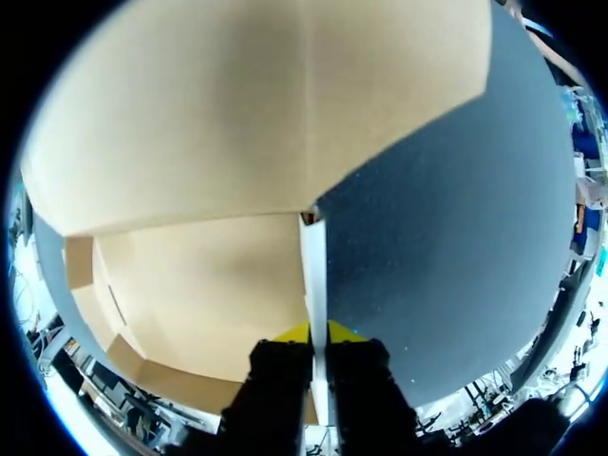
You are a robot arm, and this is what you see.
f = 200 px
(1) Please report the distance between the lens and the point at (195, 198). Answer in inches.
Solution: 3 inches
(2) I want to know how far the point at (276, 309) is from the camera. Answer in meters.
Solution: 0.11 meters
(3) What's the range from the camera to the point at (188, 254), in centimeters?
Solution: 10 centimeters
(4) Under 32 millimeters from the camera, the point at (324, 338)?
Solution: nope
